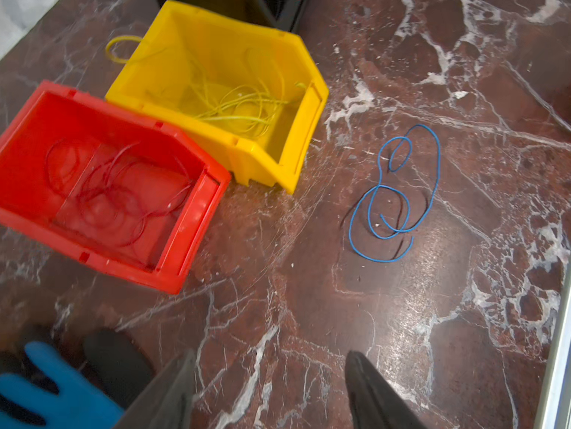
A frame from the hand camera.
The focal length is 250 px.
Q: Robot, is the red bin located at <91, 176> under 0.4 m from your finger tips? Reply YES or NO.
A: YES
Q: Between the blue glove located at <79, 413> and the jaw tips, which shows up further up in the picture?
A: In the picture, the jaw tips appear further up.
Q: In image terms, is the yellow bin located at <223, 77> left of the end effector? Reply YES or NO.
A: YES
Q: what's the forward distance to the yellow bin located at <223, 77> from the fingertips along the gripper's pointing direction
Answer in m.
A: About 0.285 m along the axis.
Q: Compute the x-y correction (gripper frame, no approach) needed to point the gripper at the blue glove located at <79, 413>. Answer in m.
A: It's 0.150 m left and 0.128 m down in the gripper's frame.
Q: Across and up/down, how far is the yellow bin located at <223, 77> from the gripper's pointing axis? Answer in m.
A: You'd move 0.054 m left and 0.098 m up.
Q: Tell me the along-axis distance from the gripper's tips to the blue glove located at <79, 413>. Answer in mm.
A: 51 mm or so.
